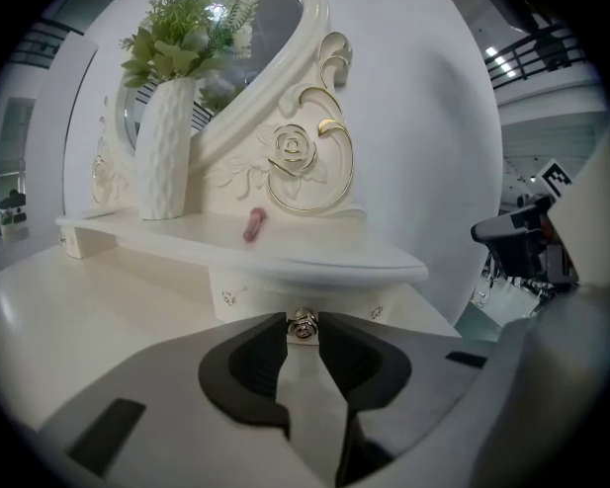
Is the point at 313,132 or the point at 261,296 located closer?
the point at 261,296

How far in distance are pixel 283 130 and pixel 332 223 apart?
0.144 m

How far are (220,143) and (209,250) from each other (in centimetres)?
17.7

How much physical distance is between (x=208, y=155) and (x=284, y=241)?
0.184m

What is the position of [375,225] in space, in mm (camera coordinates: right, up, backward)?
(129, 33, -259)

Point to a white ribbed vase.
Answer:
(169, 151)

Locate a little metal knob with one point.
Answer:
(302,326)

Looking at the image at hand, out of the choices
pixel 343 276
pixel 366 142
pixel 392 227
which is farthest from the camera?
pixel 392 227

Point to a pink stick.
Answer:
(253, 225)

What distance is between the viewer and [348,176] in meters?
0.192

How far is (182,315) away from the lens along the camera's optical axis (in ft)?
0.439

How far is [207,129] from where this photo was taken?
156 mm

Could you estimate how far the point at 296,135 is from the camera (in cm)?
16.4

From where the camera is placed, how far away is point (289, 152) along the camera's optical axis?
0.165 metres

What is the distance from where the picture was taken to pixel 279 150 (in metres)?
0.165

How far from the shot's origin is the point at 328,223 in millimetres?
213

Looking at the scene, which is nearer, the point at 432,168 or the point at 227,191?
the point at 227,191

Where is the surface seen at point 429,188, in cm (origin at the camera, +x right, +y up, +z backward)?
(24.8, 10.9, -23.7)

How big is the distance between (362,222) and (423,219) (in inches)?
6.09

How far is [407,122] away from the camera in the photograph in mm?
201
